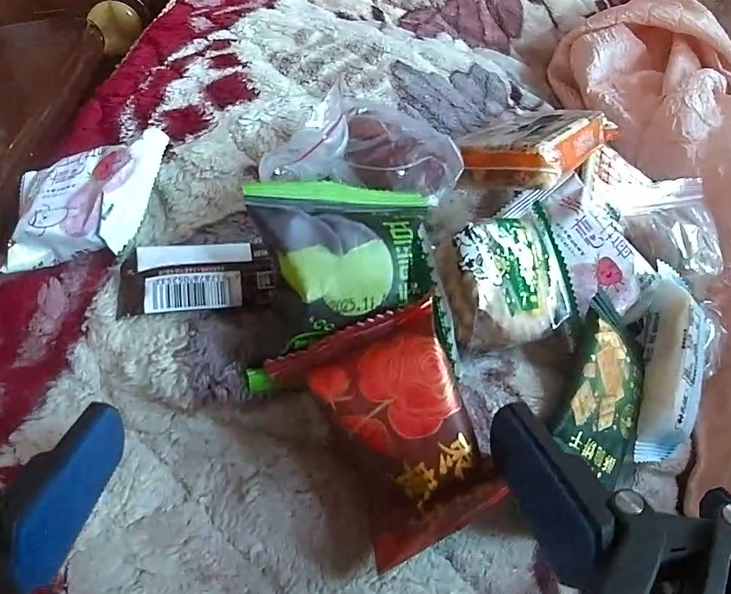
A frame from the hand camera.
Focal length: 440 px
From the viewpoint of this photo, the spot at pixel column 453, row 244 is 15 cm away.
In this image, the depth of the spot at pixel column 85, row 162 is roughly 15 cm.
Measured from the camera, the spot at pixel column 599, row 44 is 29 cm away.
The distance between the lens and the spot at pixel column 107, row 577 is 10 cm.
